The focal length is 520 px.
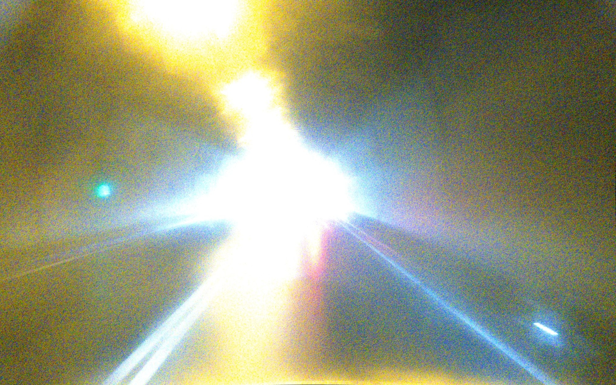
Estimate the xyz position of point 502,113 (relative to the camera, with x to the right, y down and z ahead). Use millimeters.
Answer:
(3484, -1336, 9546)

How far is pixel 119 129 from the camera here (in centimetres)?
1850

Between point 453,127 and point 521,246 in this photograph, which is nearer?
point 521,246

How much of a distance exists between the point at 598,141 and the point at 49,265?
9904 mm

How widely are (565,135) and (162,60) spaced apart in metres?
11.0

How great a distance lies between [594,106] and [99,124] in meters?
14.6

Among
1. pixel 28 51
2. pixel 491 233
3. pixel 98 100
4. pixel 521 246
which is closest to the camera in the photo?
pixel 521 246

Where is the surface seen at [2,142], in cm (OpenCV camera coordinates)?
(-696, -99, 1159)

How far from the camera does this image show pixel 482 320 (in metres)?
6.22

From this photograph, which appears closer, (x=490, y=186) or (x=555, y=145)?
(x=555, y=145)

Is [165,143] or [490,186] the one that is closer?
[490,186]

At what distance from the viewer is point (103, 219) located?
690 inches

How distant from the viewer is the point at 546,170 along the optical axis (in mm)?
8088

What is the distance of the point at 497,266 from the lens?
9.19 metres

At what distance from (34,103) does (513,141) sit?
1105 cm

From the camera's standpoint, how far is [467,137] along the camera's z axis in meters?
11.8

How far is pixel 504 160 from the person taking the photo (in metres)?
9.78

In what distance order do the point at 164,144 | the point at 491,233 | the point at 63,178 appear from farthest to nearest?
the point at 164,144 → the point at 63,178 → the point at 491,233

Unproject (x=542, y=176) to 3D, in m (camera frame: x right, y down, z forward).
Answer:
(3.60, -0.19, 8.14)

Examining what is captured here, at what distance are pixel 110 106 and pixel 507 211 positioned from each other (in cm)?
1345

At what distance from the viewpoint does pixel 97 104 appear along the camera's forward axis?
1603 cm

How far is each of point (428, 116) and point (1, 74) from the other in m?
10.6

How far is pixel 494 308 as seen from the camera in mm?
6417
